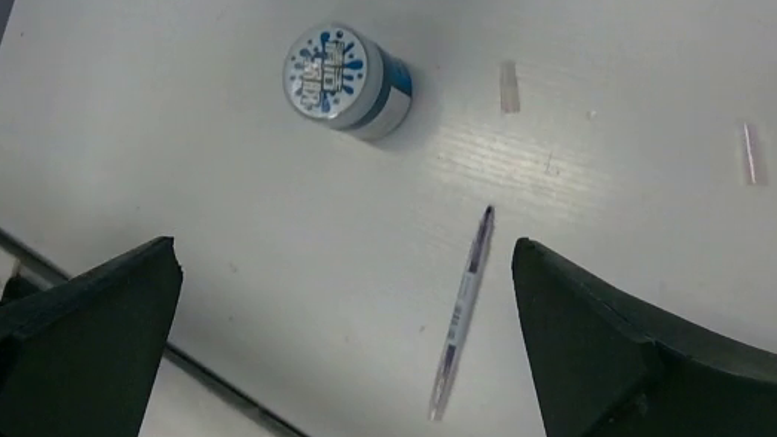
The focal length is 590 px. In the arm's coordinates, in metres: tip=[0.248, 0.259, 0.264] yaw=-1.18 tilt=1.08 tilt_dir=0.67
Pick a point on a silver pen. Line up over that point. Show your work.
Silver pen: at (467, 295)
Where the gripper would land: (539, 260)
Gap right in the image ~ -0.046 m
Gap up in the image ~ -0.021 m
Image right, in the arm's axes = (cos(yaw), sin(yaw)) = (cos(-1.18), sin(-1.18)) = (0.381, -0.925)
Image up, in the arm's axes = (-sin(yaw), cos(yaw)) = (0.925, 0.381)
Move = gap right * image right + gap up * image up = -0.046 * (0.381, -0.925) + (-0.021) * (0.925, 0.381) = (-0.037, 0.035) m
New position = tip + move = (0.248, 0.259) + (-0.037, 0.035) = (0.211, 0.294) m
Distance to move = sqrt((-0.037)**2 + 0.035**2) = 0.051 m
Lined up to begin with (within 0.02 m)? 0.051 >= 0.02, so no
